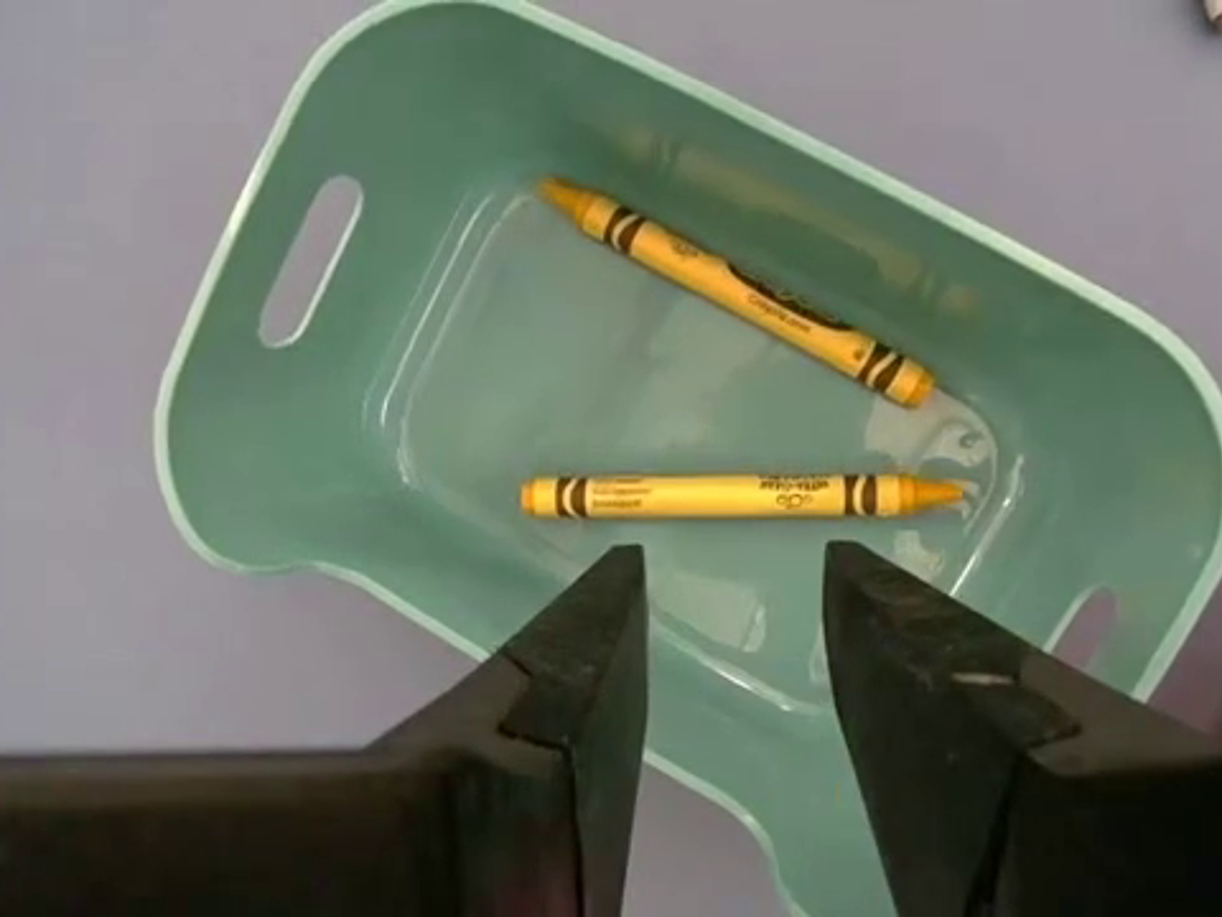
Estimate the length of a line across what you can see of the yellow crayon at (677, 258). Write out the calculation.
Physical size ≈ 9.4 cm
Endpoints: (541, 184), (928, 394)
Size in the image = √((928 − 541)² + (394 − 184)²) = 440 px
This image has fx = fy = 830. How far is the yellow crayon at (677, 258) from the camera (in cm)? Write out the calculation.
Distance from the camera = focal length × physical size / size in the image = 830 × 9.4 / 440 = 17.7 cm
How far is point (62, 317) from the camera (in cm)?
20.9
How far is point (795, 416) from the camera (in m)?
0.179
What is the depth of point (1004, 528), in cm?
17.3
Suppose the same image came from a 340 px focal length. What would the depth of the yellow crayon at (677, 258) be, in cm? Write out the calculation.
Distance from the camera = focal length × physical size / size in the image = 340 × 9.4 / 440 = 7.3 cm
